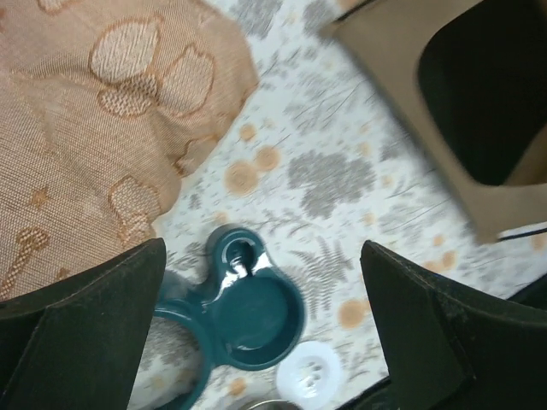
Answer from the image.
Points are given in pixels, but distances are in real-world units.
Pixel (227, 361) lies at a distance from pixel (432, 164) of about 39.8 cm.
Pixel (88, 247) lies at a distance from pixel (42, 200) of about 4.4 cm.
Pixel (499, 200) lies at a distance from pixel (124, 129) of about 47.5 cm.
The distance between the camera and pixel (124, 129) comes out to 25.6 cm.
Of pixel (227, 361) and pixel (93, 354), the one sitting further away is pixel (227, 361).
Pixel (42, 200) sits 22.7 cm from the camera.
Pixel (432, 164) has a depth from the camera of 50.1 cm.
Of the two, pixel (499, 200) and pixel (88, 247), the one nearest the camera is pixel (88, 247).
